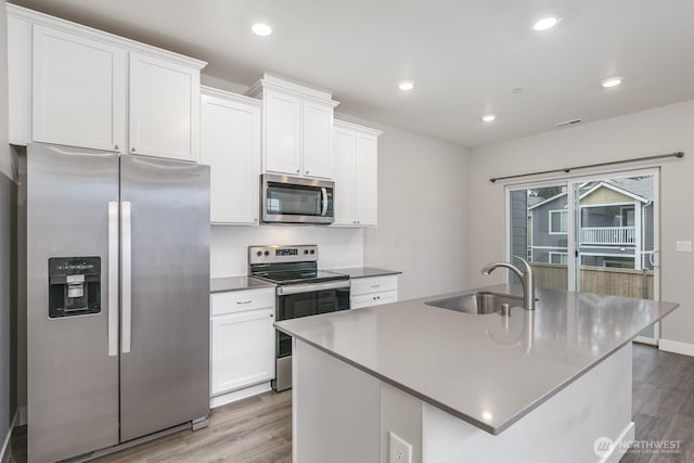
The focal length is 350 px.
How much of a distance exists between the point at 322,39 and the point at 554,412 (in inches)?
101

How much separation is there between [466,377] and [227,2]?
2339 mm

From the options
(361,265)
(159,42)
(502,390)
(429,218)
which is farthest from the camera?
(429,218)

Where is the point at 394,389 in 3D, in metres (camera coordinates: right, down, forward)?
(0.14, 0.48, 1.07)

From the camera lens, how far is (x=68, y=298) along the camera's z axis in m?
1.92

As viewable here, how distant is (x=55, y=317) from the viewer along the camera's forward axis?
1.88m

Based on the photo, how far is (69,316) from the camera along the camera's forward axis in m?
1.92

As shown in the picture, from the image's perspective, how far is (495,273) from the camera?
5.25 meters

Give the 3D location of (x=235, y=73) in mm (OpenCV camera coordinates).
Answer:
(-961, -1368, 3037)

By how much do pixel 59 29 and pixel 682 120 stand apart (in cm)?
551

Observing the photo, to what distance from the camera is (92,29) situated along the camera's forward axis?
213cm

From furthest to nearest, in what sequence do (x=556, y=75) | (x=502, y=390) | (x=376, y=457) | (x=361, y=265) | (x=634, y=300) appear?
(x=361, y=265) > (x=556, y=75) > (x=634, y=300) > (x=376, y=457) > (x=502, y=390)

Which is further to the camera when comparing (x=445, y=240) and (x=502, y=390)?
(x=445, y=240)

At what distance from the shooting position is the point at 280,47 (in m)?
2.59

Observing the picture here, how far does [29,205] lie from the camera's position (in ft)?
5.93

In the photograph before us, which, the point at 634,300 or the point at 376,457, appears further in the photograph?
the point at 634,300

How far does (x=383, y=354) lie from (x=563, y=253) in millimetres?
4455

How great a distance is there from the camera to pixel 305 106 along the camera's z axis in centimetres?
323

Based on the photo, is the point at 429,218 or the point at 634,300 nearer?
the point at 634,300

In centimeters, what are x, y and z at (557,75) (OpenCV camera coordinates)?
(182, -135, 304)

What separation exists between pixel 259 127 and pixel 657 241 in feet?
14.5

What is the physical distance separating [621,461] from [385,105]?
3.39 metres

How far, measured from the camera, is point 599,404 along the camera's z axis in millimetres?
1766
